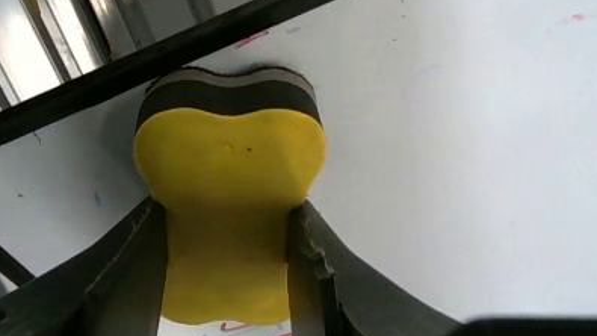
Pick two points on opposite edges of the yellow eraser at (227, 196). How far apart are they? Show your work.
Real size ≈ 3.5 cm
Opposite edges: (153, 196), (306, 196)
Size in pixels = 306 - 153 = 153 px
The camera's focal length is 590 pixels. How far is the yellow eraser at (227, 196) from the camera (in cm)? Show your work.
Depth = focal length * real size / size in pixels = 590 * 3.5 / 153 = 13.5 cm
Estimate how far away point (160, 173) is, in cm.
13.1
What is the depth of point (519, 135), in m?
0.173
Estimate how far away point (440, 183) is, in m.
0.179
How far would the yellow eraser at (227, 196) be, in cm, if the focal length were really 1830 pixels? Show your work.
Depth = focal length * real size / size in pixels = 1830 * 3.5 / 153 = 41.9 cm
